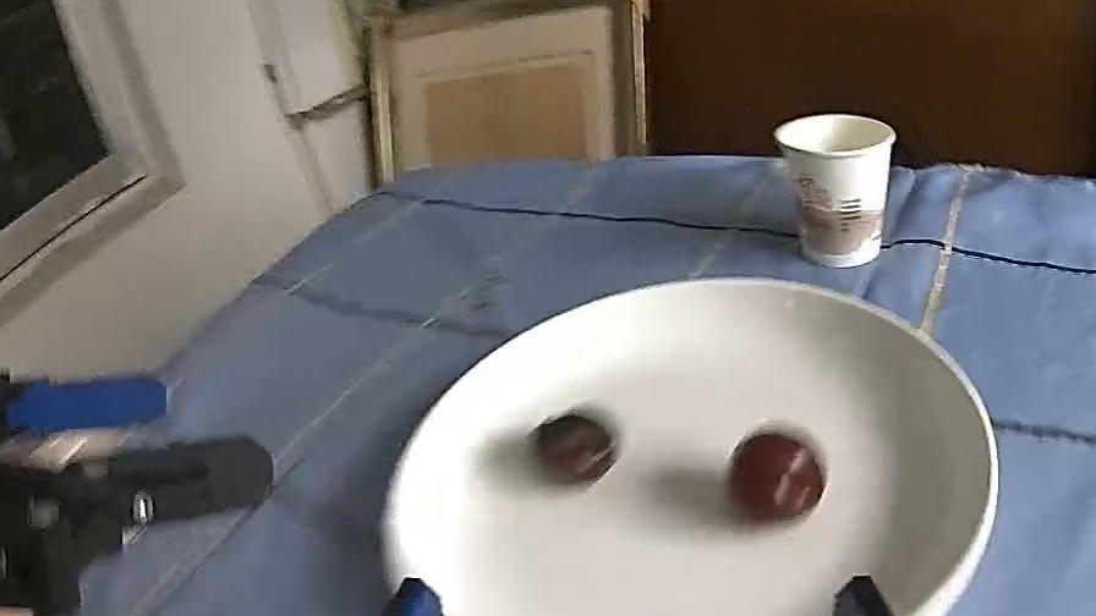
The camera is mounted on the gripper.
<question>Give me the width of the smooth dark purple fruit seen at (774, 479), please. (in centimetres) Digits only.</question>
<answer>3.8</answer>
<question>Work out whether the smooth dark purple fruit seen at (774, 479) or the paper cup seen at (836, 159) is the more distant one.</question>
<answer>paper cup</answer>
